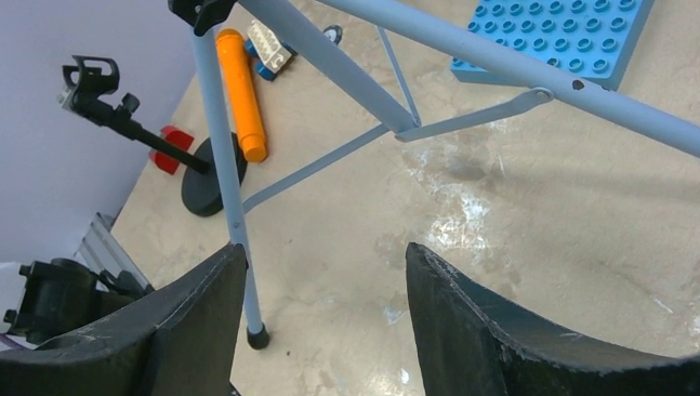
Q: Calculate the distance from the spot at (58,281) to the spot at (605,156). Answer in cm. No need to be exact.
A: 51 cm
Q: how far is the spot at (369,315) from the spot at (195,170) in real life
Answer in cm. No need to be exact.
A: 31 cm
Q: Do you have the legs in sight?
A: Yes
